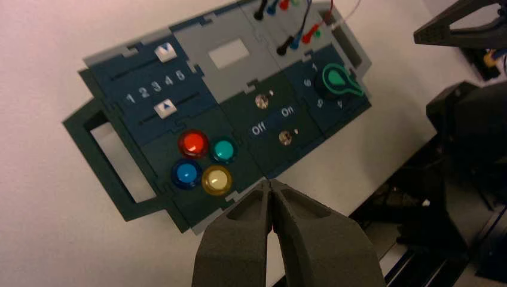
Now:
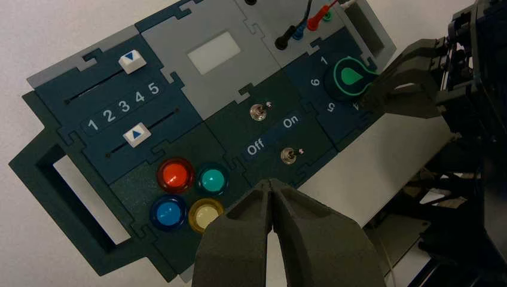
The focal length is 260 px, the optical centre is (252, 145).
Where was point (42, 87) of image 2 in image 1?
[94, 66]
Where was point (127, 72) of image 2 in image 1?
[161, 61]
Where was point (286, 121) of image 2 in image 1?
[283, 110]
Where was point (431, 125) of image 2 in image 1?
[404, 134]
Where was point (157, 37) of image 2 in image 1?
[186, 37]
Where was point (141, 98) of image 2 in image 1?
[170, 81]
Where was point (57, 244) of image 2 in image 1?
[79, 208]
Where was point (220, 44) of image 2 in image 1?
[233, 47]
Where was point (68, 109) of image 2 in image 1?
[112, 84]
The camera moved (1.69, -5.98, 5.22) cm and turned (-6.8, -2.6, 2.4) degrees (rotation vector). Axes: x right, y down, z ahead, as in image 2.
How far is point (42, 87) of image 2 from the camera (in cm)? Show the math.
Match in image 1: (94, 66)
Lens distortion: small
Corrected for the turn = (94, 66) rotated by (6.8, 2.6, -2.4) degrees = (100, 40)
Disparity in x = 100 − 42 = 58 px
Pixels from centre = 100 − 252 = -152 px
Depth = (focal length × move right − pixels from centre × move ahead) / disparity = (260 × 1.69 − (-152) × 5.22) / 58 = (439.4 − (-793.44)) / 58 = 1232.84 / 58 = 21.3 cm
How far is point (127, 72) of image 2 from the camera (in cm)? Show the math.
Match in image 1: (161, 61)
Lens distortion: small
Corrected for the turn = (161, 61) rotated by (6.8, 2.6, -2.4) degrees = (166, 31)
Disparity in y = 31 − 72 = -41 px
Pixels from centre = 31 − 145 = -114 px
Depth = (focal length × move down − pixels from centre × move ahead) / disparity = (260 × (-5.98) − (-114) × 5.22) / (-41) = (-1554.8 − (-595.08)) / (-41) = -959.72 / (-41) = 23.4 cm
